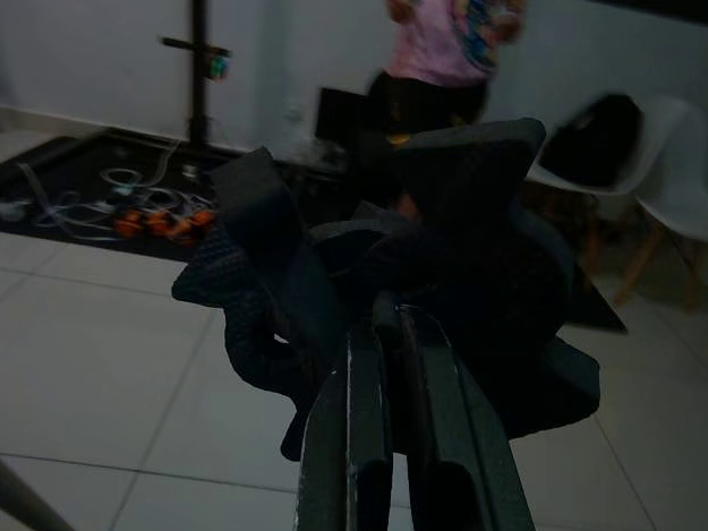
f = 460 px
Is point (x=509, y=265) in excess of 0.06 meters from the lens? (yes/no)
yes
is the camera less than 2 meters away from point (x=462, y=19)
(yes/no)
yes
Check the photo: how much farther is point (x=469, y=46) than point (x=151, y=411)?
approximately 0.272 meters
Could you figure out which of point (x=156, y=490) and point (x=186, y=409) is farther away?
point (x=186, y=409)
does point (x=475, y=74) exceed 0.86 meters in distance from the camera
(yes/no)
yes
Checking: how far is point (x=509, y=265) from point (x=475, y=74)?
approximately 1.363 meters
